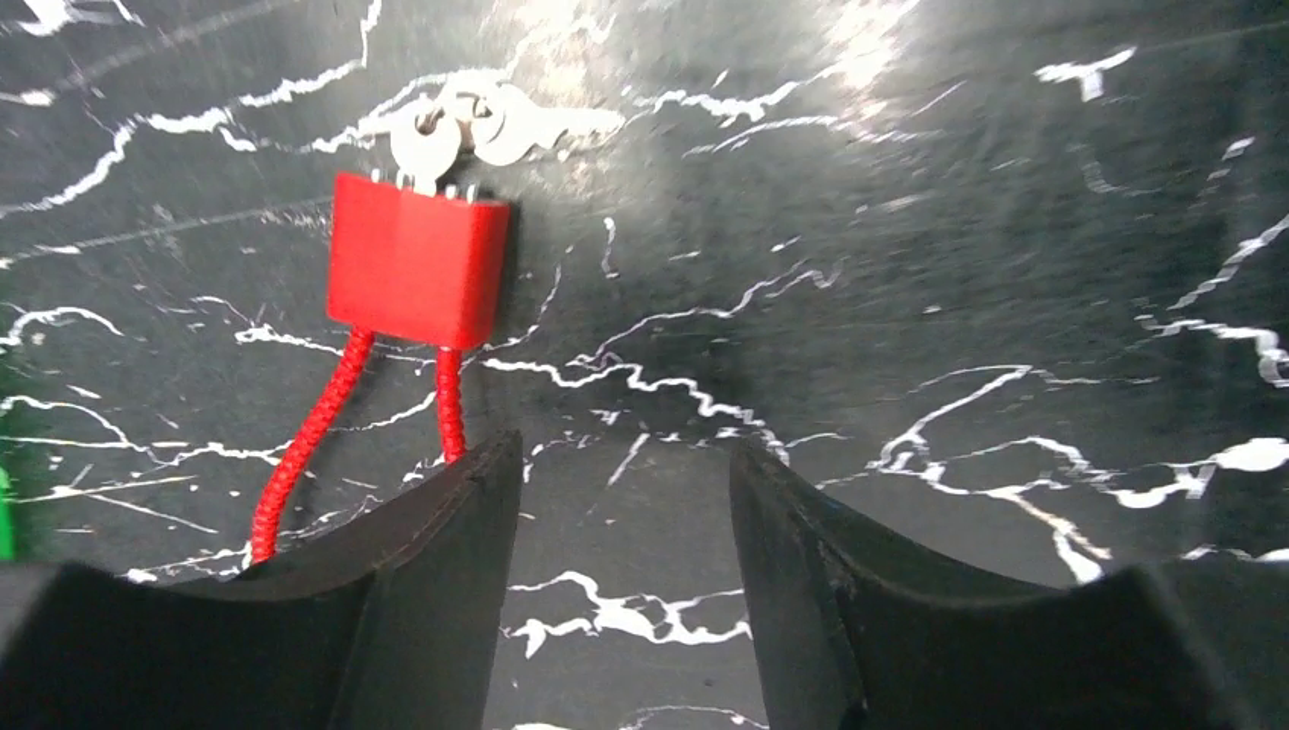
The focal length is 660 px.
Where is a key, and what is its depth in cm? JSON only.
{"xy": [534, 125], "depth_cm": 14.0}
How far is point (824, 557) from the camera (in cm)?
8.0
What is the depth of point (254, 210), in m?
0.149
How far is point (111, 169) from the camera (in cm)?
14.8
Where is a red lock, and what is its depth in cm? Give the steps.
Pixel: (418, 244)
Opposite edges: (332, 248), (498, 279)
Size in pixels = sqrt((498 - 332)^2 + (279 - 248)^2) = 169 px
True size ≈ 3.4 cm
Depth = focal length * true size / size in pixels = 660 * 3.4 / 169 = 13.3 cm
